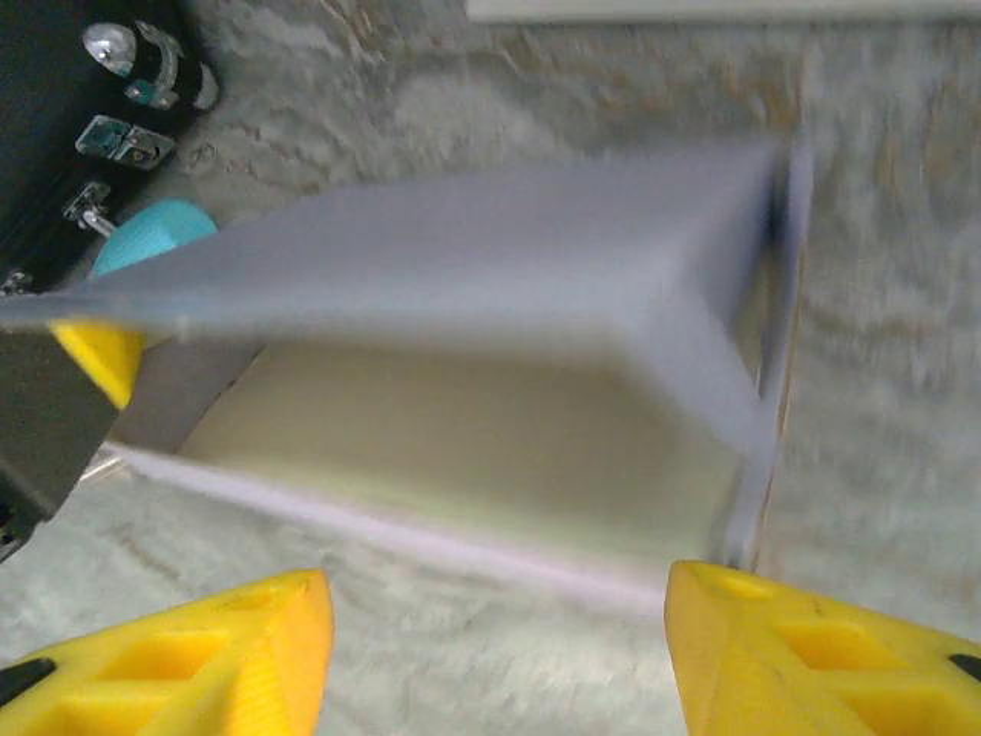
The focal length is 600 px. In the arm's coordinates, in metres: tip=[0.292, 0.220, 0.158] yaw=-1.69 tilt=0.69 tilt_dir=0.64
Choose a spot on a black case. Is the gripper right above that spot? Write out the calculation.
Black case: pixel (83, 80)
Going straight down, the gripper lands at: (688, 475)
Gap right in the picture ≈ -0.250 m
Gap up in the picture ≈ 0.179 m
Picture right, in the arm's axes = (cos(yaw), sin(yaw)) = (cos(-1.69), sin(-1.69)) = (-0.119, -0.993)
Picture up, in the arm's axes = (-sin(yaw), cos(yaw)) = (0.993, -0.119)
Move = gap right × picture right + gap up × picture up = -0.250 × (-0.119, -0.993) + 0.179 × (0.993, -0.119) = (0.207, 0.227) m
Goal = tip + move = (0.292, 0.220) + (0.207, 0.227) = (0.499, 0.447) m
Length of the move = √(0.207² + 0.227²) = 0.307 m
Lined up (within 0.02 m)? 0.307 ≥ 0.02, so no
